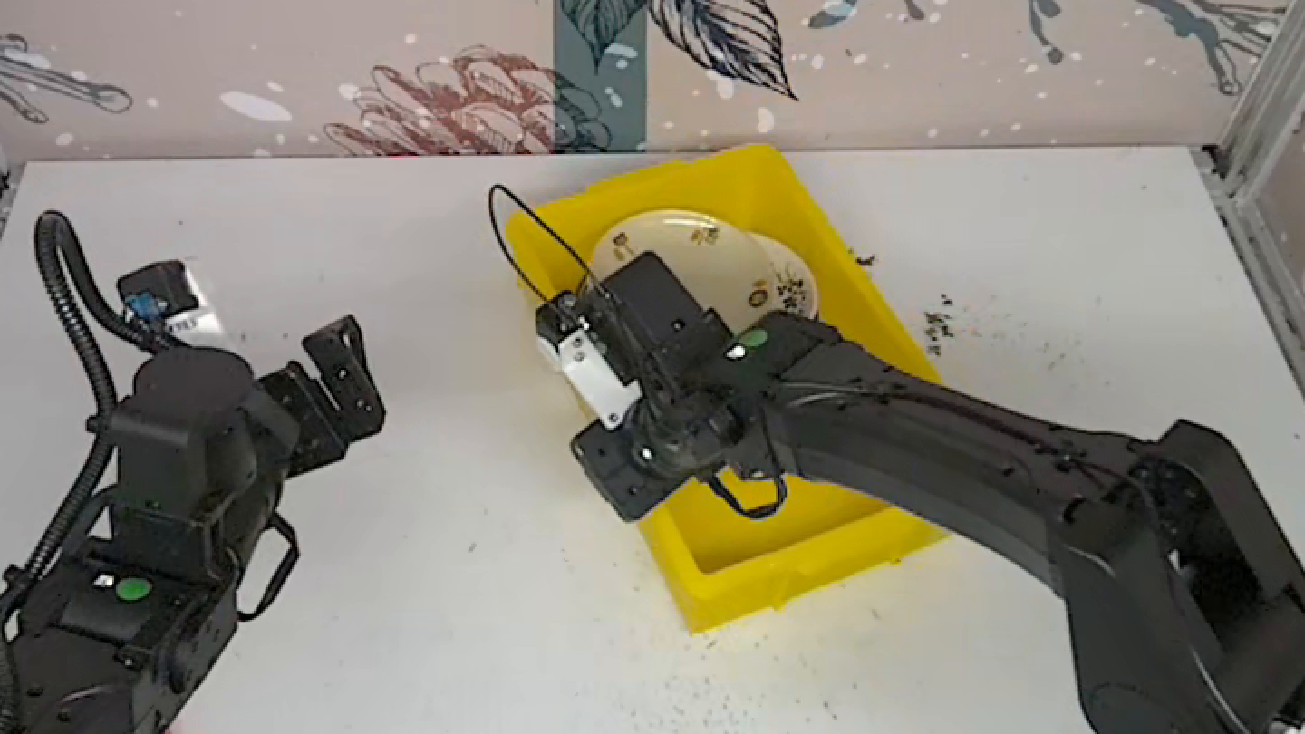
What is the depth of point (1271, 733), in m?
0.53
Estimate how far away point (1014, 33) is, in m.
1.20
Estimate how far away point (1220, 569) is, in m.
0.56
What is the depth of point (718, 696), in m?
0.91
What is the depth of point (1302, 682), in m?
0.55
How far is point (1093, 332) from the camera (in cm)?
113.0
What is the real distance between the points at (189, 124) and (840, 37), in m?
0.62
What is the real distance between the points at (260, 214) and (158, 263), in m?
0.52
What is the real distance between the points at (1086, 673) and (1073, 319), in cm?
63.5
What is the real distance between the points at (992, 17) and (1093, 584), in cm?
77.4
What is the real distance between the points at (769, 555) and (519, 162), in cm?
53.9
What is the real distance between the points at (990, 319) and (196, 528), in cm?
75.8
